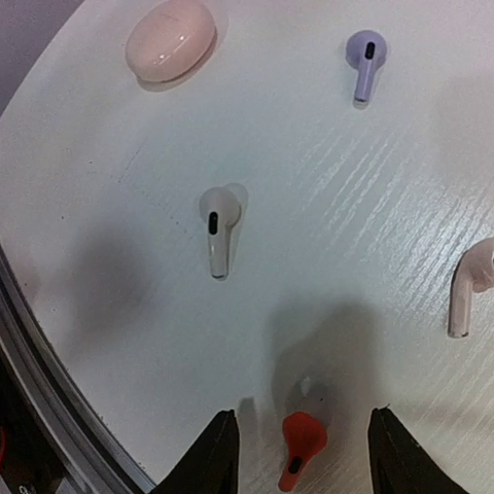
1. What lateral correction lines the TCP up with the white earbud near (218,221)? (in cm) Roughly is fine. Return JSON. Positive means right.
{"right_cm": -3}
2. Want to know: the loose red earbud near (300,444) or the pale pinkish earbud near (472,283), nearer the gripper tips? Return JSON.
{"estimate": "loose red earbud"}
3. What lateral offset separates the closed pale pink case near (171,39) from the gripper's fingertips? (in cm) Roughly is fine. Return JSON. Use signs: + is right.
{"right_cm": -6}
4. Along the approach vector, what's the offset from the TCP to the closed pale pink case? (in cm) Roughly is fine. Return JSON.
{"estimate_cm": 11}
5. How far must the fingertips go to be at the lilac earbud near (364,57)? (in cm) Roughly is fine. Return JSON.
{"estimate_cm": 13}
